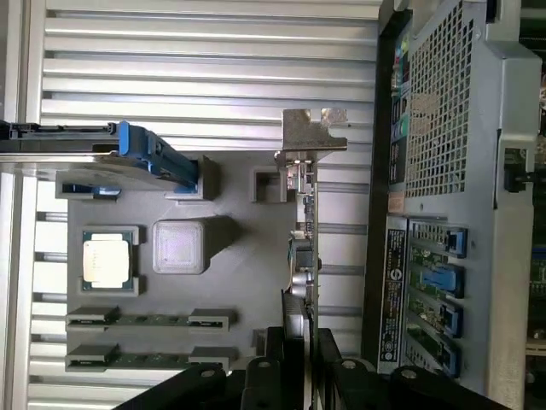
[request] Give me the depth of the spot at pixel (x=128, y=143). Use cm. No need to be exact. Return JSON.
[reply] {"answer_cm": 16}
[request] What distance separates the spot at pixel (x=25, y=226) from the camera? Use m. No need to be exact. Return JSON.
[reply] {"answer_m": 0.33}
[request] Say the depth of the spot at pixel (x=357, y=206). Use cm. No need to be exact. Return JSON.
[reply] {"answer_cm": 32}
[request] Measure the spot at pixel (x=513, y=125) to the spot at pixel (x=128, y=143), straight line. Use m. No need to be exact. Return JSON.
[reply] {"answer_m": 0.18}
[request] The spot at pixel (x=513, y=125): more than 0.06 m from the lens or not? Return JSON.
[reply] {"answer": true}
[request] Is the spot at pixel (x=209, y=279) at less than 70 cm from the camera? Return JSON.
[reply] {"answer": true}
